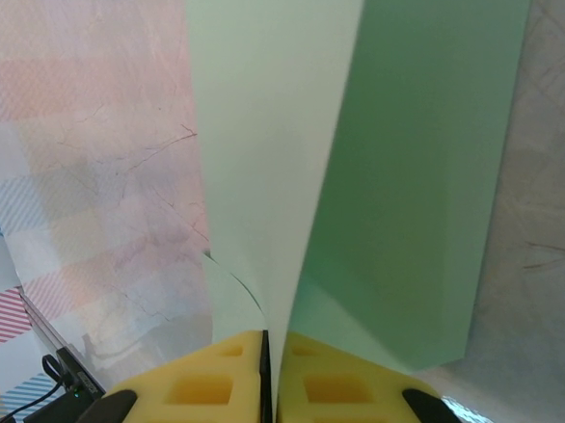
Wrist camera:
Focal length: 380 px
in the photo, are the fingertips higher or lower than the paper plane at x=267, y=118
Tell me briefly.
The fingertips are lower in the photo.
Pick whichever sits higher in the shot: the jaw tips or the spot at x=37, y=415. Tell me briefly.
The jaw tips are higher in the shot.
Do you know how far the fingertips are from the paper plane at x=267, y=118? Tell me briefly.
Measured from the fingertips, the paper plane at x=267, y=118 is 6.1 cm away.
